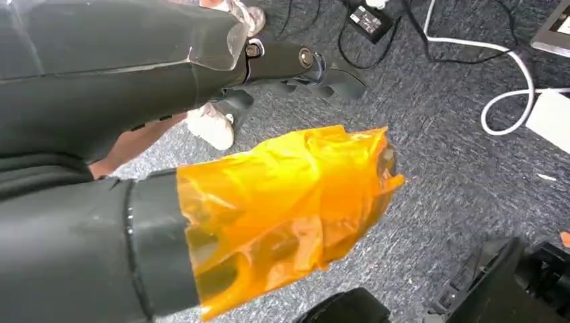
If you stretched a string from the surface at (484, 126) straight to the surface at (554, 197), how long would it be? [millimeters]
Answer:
162 mm
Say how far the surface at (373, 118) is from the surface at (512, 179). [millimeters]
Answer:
302 mm
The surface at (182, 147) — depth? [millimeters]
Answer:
1121 mm
